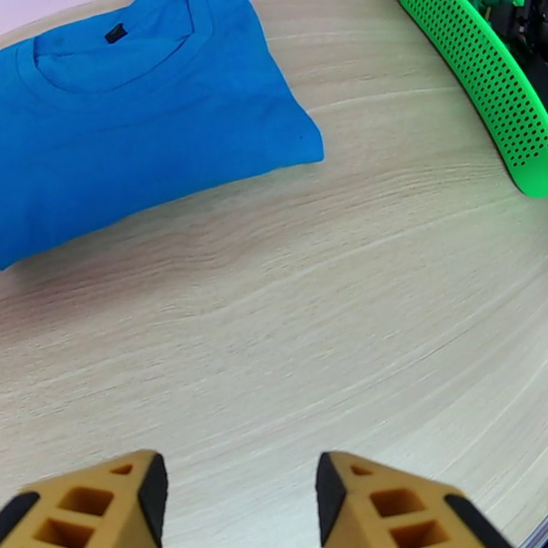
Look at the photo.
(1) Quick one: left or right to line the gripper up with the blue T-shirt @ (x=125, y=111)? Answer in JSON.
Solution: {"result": "left"}
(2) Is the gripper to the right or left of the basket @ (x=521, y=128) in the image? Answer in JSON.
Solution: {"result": "left"}
